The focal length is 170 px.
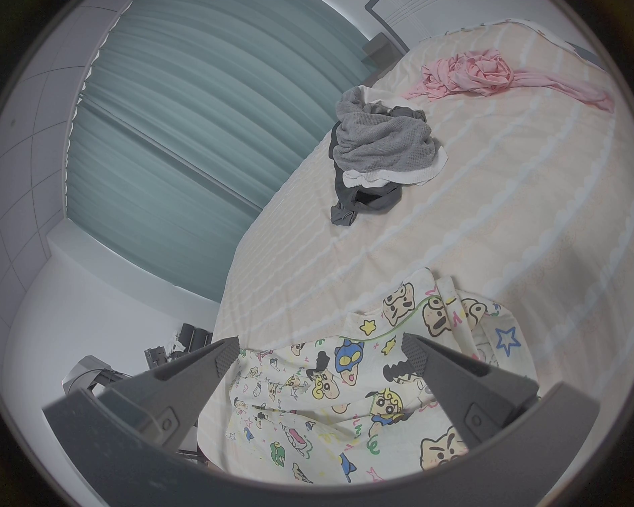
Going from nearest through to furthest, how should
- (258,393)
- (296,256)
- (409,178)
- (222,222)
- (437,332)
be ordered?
(437,332) < (409,178) < (258,393) < (296,256) < (222,222)

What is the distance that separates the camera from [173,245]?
1561mm

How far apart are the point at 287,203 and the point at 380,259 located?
2.218 feet

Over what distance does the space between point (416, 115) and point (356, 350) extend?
1.650 feet

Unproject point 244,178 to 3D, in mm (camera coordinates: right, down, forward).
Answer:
(-613, -632, 1335)

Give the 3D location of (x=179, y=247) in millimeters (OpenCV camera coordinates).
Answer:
(-1516, -61, 1593)

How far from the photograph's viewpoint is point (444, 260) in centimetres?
17.8

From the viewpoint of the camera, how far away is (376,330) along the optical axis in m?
0.196

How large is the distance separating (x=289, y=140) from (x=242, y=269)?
104.1cm

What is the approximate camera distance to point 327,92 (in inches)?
39.76

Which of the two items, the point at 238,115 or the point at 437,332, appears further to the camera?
the point at 238,115

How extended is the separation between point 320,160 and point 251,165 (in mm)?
804

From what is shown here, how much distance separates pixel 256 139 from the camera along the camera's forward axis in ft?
3.800

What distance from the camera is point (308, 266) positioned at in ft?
1.329

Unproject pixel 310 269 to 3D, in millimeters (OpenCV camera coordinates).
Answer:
(-15, 36, 394)

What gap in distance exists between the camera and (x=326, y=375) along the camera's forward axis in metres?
0.194

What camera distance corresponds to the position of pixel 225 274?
1.966m

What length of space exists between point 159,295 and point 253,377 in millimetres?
2298

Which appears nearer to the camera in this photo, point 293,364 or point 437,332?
point 437,332

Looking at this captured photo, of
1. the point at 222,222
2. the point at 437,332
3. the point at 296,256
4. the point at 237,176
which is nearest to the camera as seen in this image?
the point at 437,332

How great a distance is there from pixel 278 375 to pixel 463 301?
1.040 feet

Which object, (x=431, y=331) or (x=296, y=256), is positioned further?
(x=296, y=256)

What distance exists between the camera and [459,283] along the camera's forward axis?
155 mm
